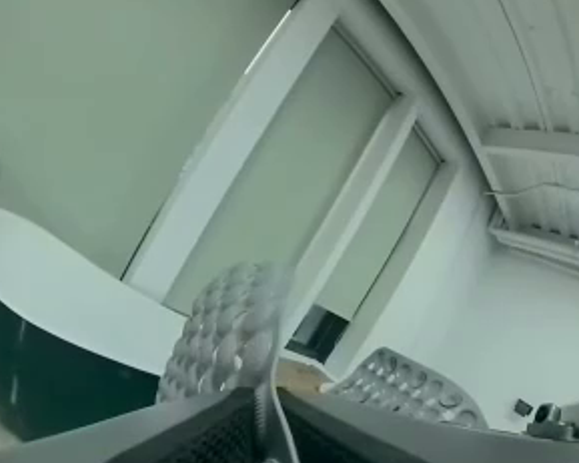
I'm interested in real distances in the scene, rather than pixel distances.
### Measure how far the point at (135, 99) and the point at (95, 177) are from each other. Roughly is fine.
44 cm

### Work out how far the point at (399, 173) is from the camera's viewpoint. Roughly is fine.
245 cm

### The point at (95, 177) is how far from the camera? Roughly is fine.
131 cm

